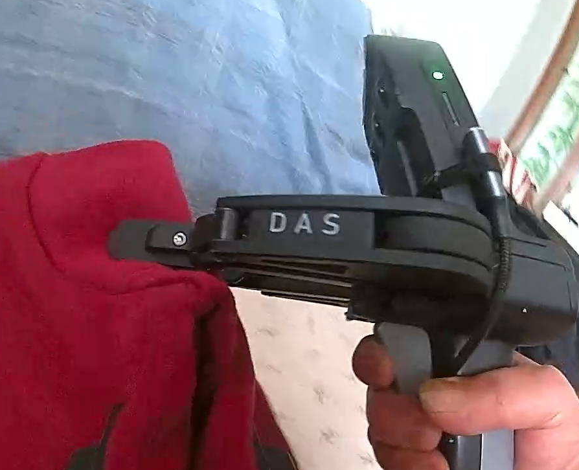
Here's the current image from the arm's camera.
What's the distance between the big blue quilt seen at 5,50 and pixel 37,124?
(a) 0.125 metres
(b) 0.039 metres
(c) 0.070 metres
(c)
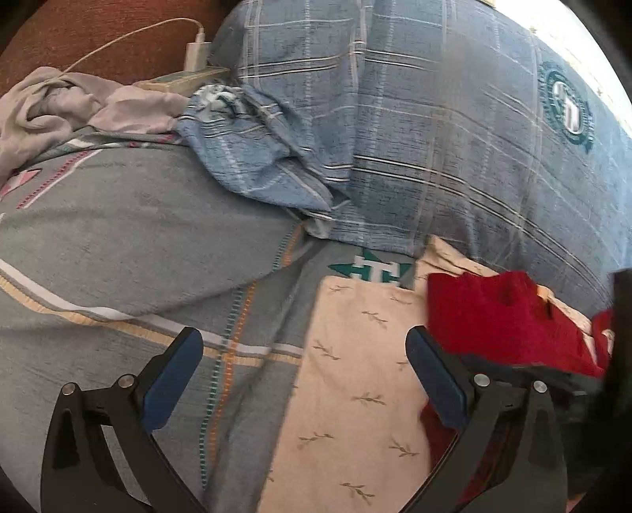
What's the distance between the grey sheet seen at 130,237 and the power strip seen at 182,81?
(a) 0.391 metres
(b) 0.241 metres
(b)
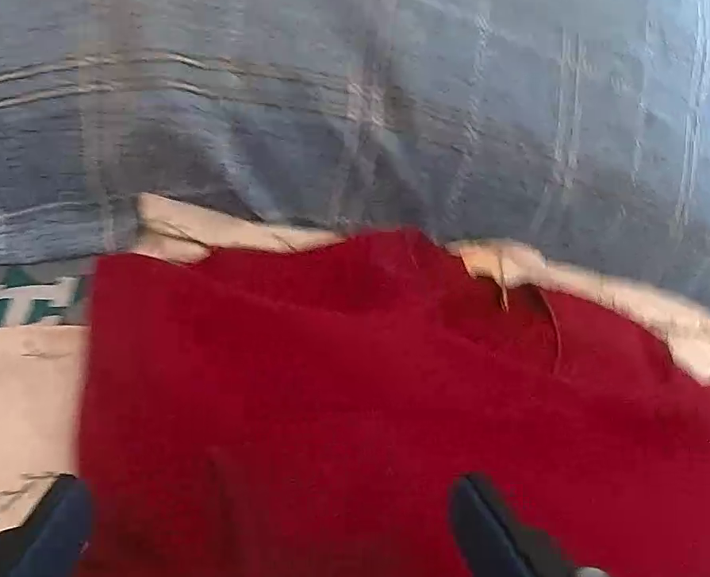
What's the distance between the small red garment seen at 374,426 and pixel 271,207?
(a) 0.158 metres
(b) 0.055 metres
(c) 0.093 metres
(a)
